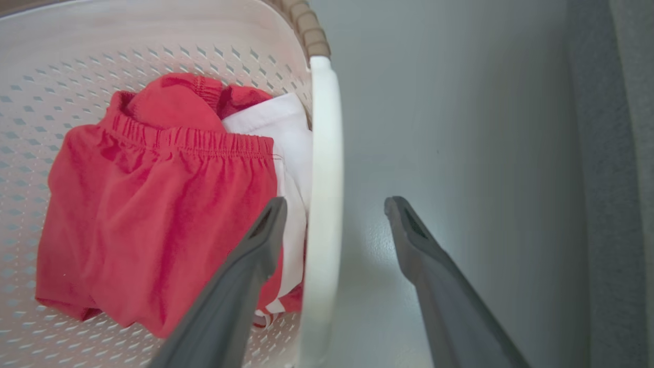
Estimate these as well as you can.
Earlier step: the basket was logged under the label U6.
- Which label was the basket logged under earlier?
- U6
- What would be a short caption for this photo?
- Gripper reaching a basket of clothes
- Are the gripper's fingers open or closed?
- Open
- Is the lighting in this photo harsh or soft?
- Soft and even
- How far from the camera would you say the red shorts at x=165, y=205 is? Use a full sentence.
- The red shorts at x=165, y=205 is at a depth of 0.154 metres.
